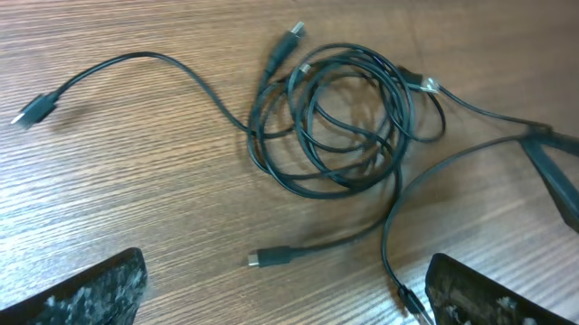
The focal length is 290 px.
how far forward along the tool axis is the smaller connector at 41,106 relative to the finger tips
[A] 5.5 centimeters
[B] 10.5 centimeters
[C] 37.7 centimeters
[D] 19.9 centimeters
B
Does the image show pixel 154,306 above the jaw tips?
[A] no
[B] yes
A
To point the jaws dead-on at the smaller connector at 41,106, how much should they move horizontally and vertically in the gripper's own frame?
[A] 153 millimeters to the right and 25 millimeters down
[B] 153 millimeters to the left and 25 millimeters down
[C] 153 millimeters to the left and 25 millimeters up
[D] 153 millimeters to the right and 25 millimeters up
C
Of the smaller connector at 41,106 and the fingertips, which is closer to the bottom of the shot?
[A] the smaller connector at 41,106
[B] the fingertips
B
